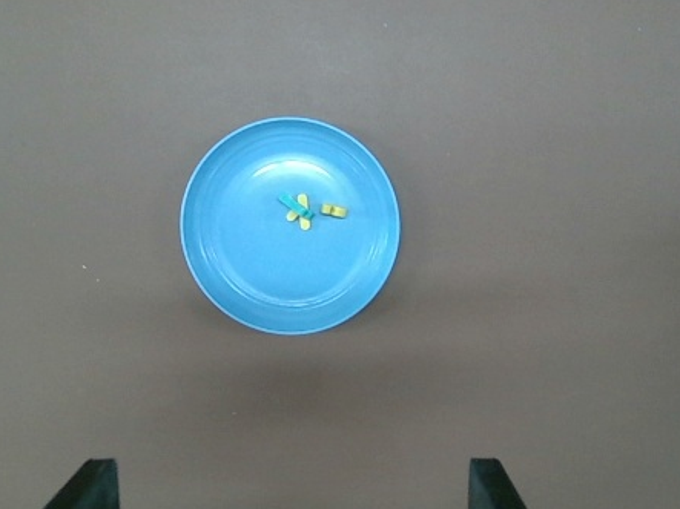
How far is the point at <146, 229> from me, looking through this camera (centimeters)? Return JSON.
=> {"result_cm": 55.9}
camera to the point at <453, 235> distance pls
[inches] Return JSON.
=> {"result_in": 22.2}
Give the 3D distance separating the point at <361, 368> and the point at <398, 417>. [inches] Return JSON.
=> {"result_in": 2.5}
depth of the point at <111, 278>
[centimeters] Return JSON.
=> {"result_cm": 56.5}
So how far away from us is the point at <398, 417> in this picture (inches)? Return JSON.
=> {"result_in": 23.2}
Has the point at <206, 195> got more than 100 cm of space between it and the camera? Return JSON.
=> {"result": false}
